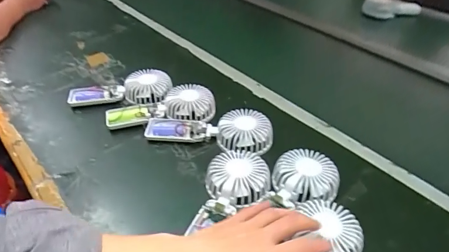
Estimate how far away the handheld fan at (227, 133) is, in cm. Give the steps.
Edge pixels: (148, 120), (273, 135)
Actual size ≈ 20.1 cm
Size in the image = sqrt((273 - 148)^2 + (135 - 120)^2) = 126 px
Focal length ≈ 350 px
Depth = focal length * actual size / size in the image = 350 * 20.1 / 126 = 55.8 cm
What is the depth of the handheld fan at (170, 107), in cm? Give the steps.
Edge pixels: (105, 111), (215, 101)
Actual size ≈ 18.7 cm
Size in the image = sqrt((215 - 105)^2 + (111 - 101)^2) = 110 px
Depth = focal length * actual size / size in the image = 350 * 18.7 / 110 = 59.5 cm
